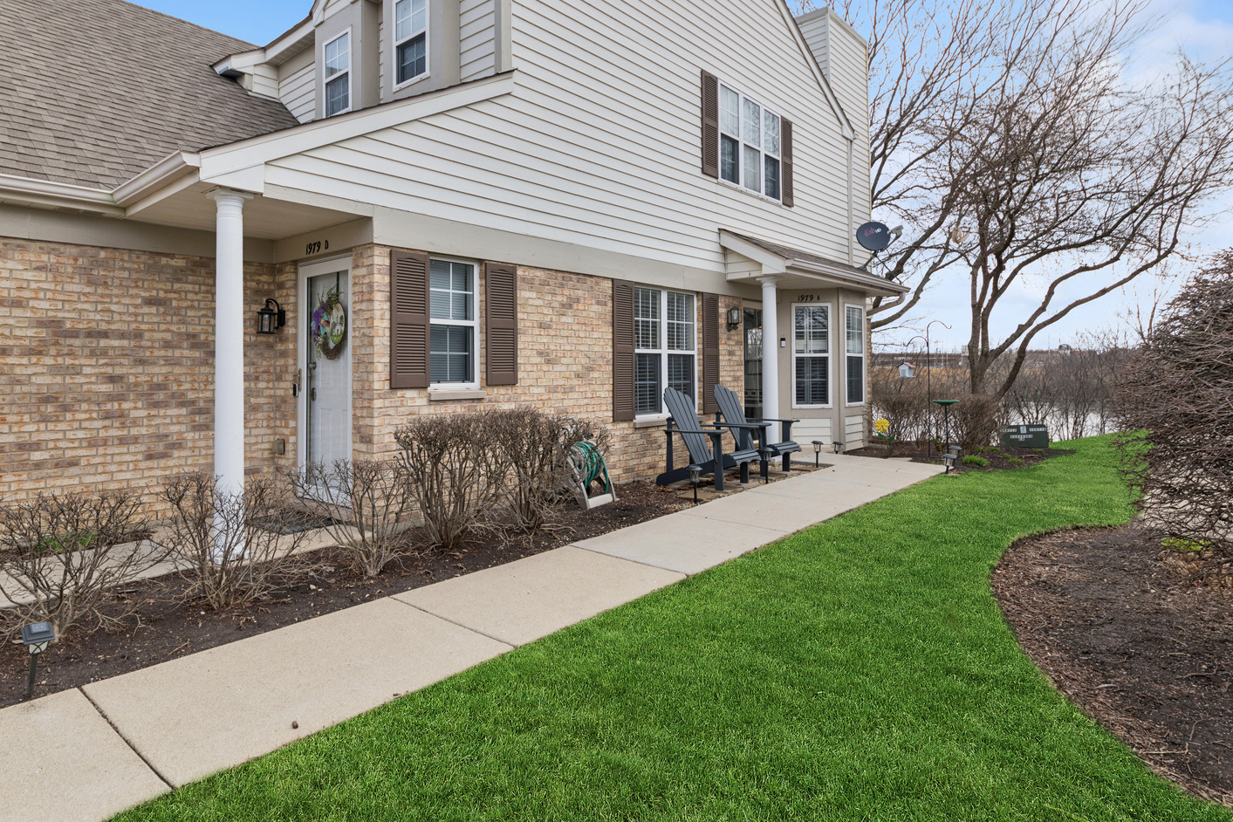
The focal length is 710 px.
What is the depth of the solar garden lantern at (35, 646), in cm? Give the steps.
Edge pixels: (24, 624), (30, 698)
Actual size ≈ 29.4 cm
Size in the image = sqrt((30 - 24)^2 + (698 - 624)^2) = 74 px
Depth = focal length * actual size / size in the image = 710 * 29.4 / 74 = 282.1 cm
